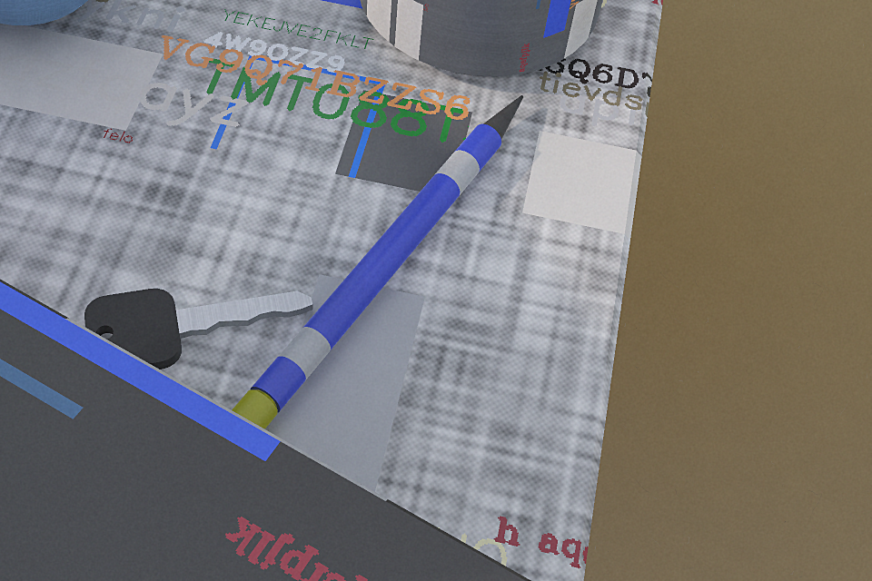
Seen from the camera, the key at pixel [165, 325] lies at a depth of 28.7 centimeters.
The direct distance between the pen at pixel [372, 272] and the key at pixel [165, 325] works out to 5.2 centimeters.
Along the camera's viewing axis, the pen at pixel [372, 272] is 29.4 centimeters out.
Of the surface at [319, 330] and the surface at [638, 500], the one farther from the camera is the surface at [638, 500].
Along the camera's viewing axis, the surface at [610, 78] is 35.2 centimeters out.
